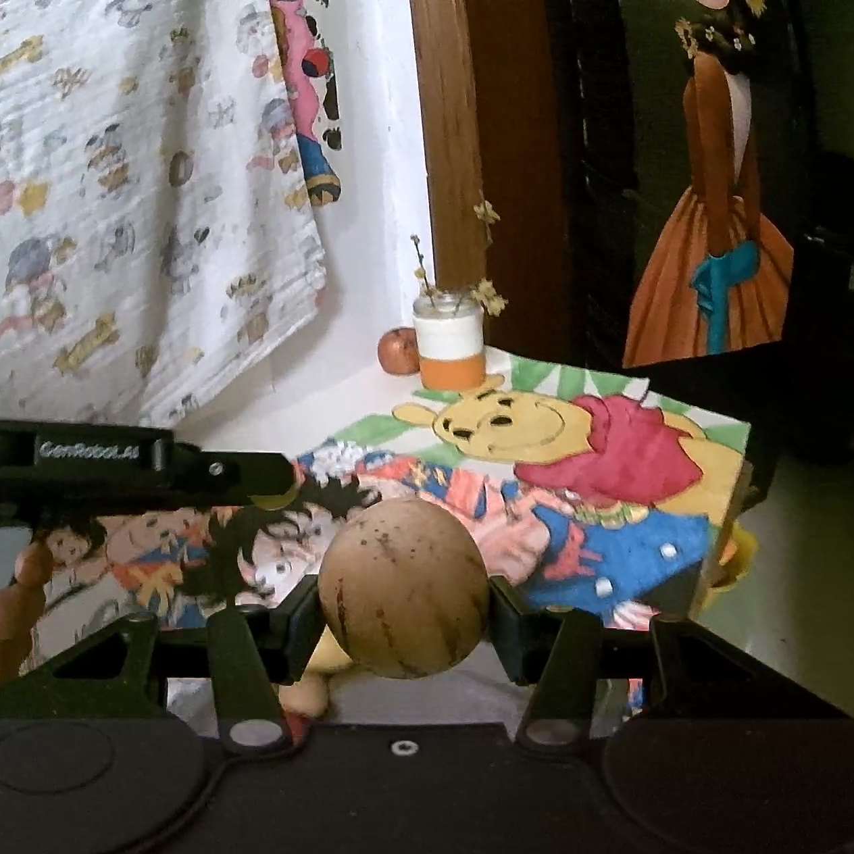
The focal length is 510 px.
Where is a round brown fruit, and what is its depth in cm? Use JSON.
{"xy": [405, 590], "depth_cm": 11.5}
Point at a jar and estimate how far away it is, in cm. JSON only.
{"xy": [448, 341], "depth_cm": 55.1}
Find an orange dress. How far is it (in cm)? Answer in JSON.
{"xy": [717, 257], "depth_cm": 78.6}
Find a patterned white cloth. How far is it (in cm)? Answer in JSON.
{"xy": [82, 189], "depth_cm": 31.7}
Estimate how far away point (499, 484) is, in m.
0.40
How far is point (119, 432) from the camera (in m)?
0.14
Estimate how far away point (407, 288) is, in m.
0.67
